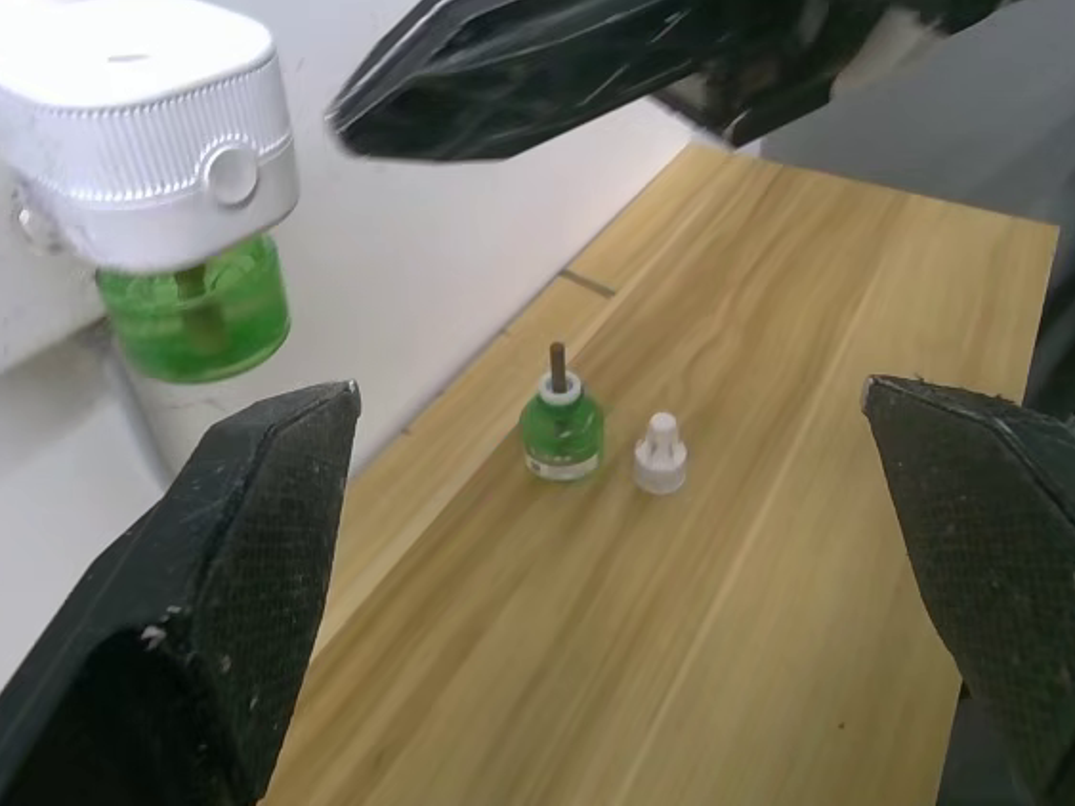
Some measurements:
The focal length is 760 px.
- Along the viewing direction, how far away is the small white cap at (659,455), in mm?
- The depth is 386 mm.
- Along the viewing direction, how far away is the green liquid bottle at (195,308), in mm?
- The depth is 186 mm.
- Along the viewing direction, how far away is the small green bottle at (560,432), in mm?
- The depth is 387 mm.
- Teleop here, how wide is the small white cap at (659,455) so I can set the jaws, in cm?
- Probably around 2.6 cm.
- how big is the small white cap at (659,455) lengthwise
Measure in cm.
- It's 4.3 cm long.
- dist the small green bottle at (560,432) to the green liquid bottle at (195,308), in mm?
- They're about 227 mm apart.
